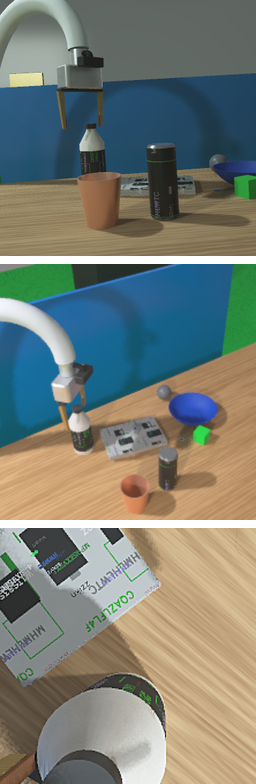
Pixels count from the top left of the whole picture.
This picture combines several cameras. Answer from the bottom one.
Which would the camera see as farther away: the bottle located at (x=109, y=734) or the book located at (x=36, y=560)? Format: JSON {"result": "book"}
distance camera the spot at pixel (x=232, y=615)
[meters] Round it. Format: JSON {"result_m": 0.30}
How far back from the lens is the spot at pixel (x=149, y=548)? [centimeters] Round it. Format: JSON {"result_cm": 31}
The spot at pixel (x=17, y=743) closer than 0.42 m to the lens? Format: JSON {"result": true}
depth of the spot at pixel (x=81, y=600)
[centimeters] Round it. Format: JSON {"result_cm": 30}
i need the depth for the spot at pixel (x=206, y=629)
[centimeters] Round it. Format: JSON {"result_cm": 31}
